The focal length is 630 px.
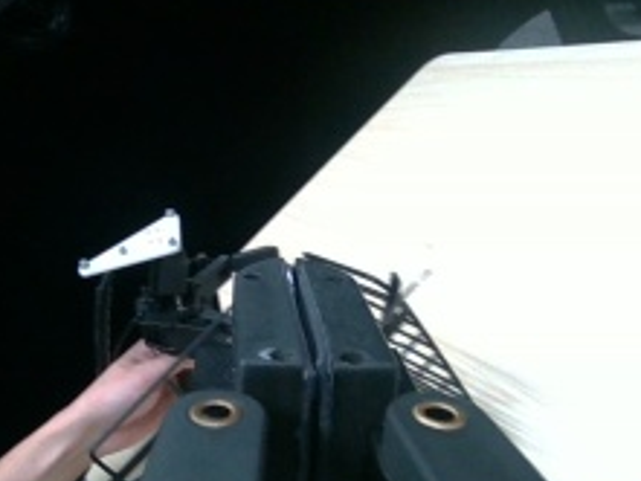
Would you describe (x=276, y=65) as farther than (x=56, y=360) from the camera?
Yes

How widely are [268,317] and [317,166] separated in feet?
4.517

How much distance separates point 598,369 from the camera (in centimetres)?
37.7

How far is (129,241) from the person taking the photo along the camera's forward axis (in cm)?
44.3

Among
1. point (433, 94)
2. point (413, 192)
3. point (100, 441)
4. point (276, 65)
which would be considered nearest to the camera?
point (100, 441)

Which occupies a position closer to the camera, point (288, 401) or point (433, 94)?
point (288, 401)

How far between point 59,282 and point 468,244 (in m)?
0.916

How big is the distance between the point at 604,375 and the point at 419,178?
0.939 feet

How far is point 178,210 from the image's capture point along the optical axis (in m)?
1.283

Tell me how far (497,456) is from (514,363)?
1.186 ft

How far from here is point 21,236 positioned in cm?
111.4

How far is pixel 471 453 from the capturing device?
0.214 ft

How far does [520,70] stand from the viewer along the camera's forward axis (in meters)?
0.661

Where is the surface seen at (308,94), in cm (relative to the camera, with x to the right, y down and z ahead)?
(-3.0, -31.9, 140.0)

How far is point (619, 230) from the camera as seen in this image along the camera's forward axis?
446 millimetres

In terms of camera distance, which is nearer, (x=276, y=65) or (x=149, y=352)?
(x=149, y=352)

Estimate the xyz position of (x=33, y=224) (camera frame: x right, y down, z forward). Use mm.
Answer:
(-539, -31, 1123)

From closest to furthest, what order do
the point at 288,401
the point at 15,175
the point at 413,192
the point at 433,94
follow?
the point at 288,401
the point at 413,192
the point at 433,94
the point at 15,175

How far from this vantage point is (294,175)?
1424 mm

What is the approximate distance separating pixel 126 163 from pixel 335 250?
734 mm

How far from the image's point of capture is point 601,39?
1.723 m

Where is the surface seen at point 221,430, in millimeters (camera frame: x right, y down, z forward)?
(-11, 20, 66)

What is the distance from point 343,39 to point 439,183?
923 mm
